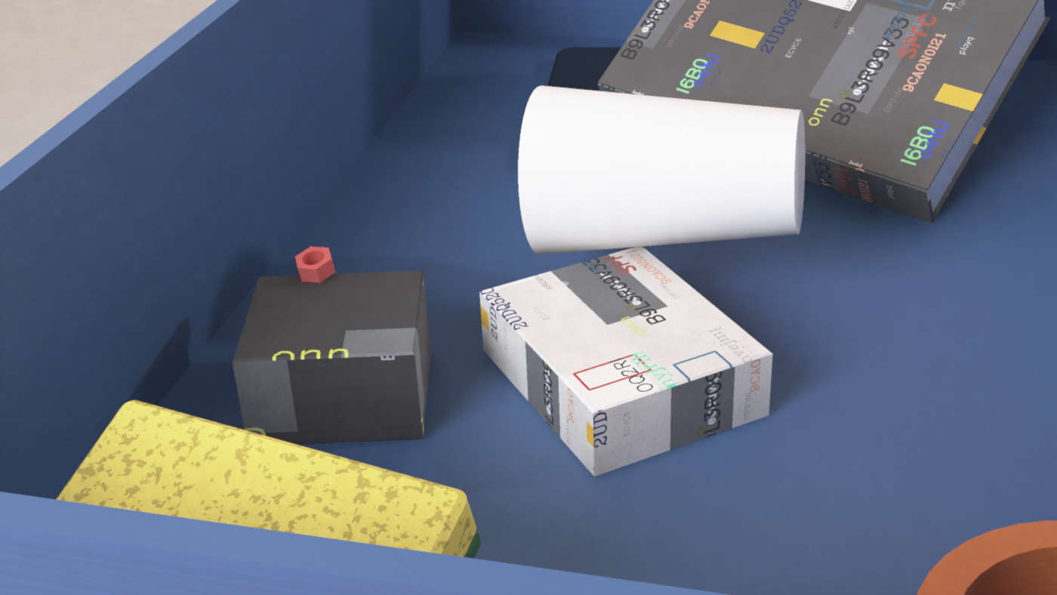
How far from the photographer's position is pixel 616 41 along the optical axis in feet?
2.678

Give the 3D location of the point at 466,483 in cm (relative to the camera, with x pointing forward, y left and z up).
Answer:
(46.4, 2.1, -6.3)

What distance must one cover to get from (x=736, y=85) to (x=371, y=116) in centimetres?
18.8

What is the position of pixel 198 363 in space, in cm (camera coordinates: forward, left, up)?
(53.5, 12.9, -2.6)

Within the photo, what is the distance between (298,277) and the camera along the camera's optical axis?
0.514 m

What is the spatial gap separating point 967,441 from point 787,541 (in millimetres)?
85

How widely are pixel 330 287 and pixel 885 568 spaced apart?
22.1 centimetres

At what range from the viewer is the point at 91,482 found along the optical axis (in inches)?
14.82

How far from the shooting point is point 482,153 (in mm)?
689

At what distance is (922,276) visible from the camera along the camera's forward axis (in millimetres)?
569

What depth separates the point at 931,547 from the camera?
1.406 ft

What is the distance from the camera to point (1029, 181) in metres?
0.639

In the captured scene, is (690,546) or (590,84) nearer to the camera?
(690,546)

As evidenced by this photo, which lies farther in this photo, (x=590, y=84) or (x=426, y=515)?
(x=590, y=84)

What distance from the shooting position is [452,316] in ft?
1.827

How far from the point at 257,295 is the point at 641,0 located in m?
0.384

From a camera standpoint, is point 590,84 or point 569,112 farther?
point 590,84
